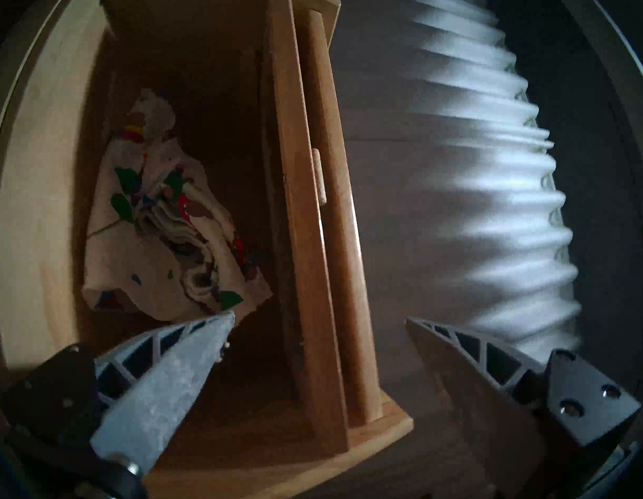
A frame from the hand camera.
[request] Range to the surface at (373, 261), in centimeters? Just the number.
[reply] 109.6
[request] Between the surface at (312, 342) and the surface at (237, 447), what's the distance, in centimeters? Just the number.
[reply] 10.6
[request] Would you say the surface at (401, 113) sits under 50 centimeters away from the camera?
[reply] No
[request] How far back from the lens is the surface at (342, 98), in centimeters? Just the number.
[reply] 111.2
